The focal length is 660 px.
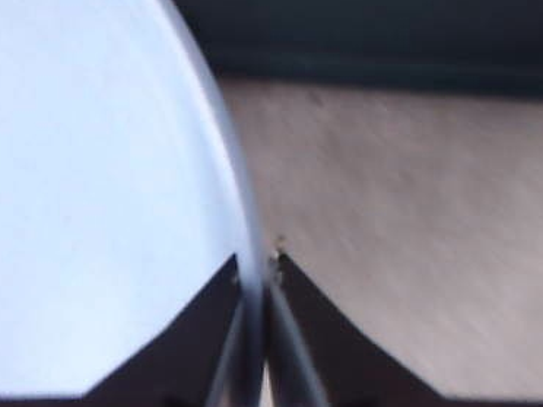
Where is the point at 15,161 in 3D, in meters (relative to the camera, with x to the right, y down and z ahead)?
(-0.067, -0.011, 0.171)

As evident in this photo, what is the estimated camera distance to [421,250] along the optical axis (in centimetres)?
27.1

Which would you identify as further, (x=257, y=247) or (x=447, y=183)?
(x=447, y=183)

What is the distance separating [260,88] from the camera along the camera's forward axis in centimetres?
30.0

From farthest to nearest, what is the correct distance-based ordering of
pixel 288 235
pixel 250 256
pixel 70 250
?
pixel 288 235
pixel 70 250
pixel 250 256

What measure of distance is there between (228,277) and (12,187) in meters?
0.086

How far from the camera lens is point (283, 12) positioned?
29.6 cm

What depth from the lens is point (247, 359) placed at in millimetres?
115

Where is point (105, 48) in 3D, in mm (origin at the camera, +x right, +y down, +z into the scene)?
(-36, -34, 141)

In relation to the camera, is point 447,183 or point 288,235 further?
point 288,235

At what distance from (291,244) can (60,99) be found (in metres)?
0.155

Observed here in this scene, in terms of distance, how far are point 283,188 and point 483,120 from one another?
0.292 feet

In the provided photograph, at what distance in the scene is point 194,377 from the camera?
0.282 feet

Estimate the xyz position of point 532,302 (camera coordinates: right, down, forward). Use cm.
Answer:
(9.8, 3.7, 25.5)

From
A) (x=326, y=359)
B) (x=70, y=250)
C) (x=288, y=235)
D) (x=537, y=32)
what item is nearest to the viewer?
(x=326, y=359)

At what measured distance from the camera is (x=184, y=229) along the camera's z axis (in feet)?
0.484

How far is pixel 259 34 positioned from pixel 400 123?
78 mm

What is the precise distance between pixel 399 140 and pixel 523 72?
0.180ft

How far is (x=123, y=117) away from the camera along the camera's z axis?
0.146 metres

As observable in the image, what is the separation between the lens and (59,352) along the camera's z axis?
0.606ft

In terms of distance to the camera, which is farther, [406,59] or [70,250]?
[406,59]

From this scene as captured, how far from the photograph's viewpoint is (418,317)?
27.0 centimetres

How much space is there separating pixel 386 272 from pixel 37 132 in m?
0.161
